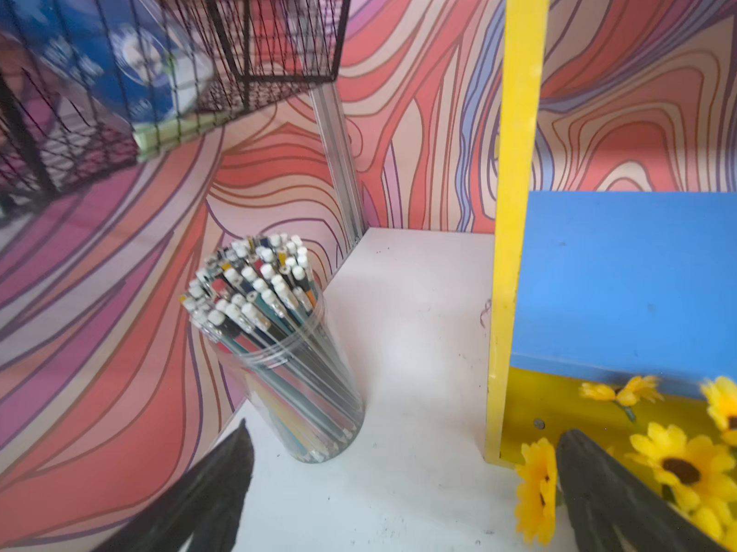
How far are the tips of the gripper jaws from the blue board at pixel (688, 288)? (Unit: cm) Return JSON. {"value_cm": 20.7}
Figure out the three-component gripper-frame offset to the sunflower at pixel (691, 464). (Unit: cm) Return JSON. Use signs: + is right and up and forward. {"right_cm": 12.1, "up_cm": -3.8, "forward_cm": 1.9}
